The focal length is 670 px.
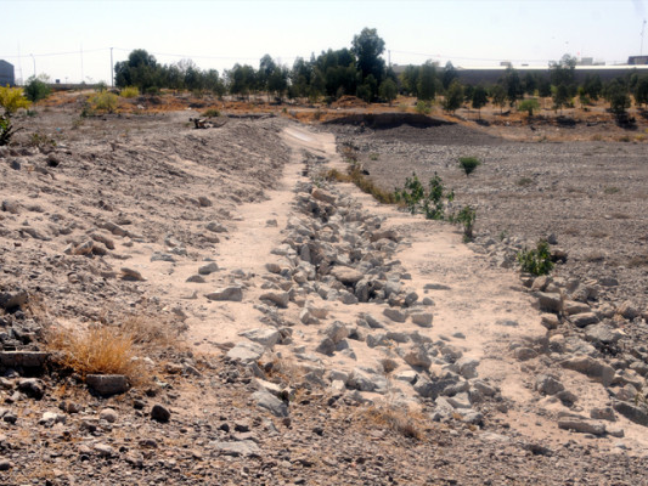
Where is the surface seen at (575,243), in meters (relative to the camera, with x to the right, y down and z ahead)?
(5.81, 0.01, 15.38)

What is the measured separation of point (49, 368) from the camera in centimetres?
489

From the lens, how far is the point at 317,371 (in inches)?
249

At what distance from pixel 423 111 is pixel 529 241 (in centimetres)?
4424

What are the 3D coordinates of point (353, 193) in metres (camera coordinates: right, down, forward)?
(0.97, -1.64, 22.21)

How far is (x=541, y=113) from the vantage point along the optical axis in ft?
219

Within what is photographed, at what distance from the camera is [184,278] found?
8624 millimetres

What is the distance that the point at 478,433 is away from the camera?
5.95 m

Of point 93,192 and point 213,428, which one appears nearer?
point 213,428

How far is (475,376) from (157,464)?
432cm

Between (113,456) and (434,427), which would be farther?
(434,427)

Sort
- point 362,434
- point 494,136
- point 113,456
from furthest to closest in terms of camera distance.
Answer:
point 494,136
point 362,434
point 113,456

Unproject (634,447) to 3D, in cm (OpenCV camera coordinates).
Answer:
(285, 189, 612)

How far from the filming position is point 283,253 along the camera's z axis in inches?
436

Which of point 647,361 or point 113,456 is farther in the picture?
point 647,361

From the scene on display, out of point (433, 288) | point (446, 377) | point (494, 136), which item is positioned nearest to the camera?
point (446, 377)

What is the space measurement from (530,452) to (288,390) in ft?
6.98

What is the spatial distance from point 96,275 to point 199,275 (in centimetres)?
163

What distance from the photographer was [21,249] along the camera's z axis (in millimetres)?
7258

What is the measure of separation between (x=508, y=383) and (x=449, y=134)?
41677mm

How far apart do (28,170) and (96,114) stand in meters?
37.0

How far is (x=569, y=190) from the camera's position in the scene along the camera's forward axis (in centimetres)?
2390

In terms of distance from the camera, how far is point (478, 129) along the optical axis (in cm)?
5208
